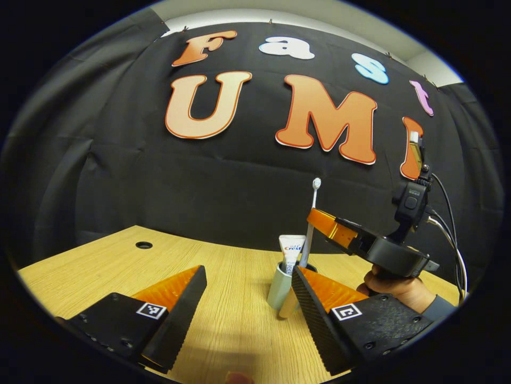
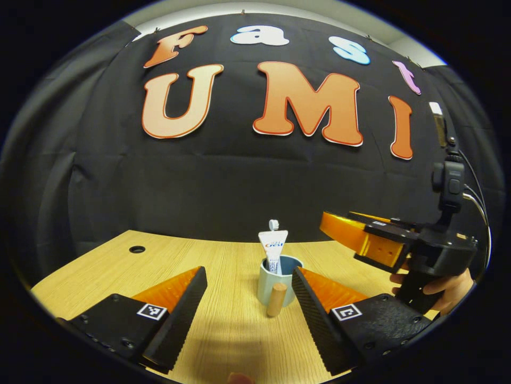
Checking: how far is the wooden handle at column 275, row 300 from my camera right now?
Estimated at 217 millimeters.

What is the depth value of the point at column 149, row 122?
Approximately 452 millimeters.

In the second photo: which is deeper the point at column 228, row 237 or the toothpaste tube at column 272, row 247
The point at column 228, row 237, by depth.

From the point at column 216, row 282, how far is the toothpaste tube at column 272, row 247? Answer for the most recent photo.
The distance is about 201 millimeters.

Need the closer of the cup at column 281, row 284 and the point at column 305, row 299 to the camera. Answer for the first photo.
The point at column 305, row 299 is closer to the camera.

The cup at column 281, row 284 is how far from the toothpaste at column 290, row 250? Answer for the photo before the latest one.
About 76 millimeters.

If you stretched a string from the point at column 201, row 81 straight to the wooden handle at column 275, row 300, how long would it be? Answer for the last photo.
roughly 671 millimeters

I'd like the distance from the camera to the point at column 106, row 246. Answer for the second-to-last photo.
Roughly 345 millimeters from the viewpoint.

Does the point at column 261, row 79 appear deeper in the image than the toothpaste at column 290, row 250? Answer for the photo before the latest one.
yes

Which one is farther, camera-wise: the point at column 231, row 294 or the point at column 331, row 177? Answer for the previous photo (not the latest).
Farther: the point at column 331, row 177

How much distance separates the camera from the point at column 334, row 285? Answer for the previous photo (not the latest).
Close to 97 millimeters.

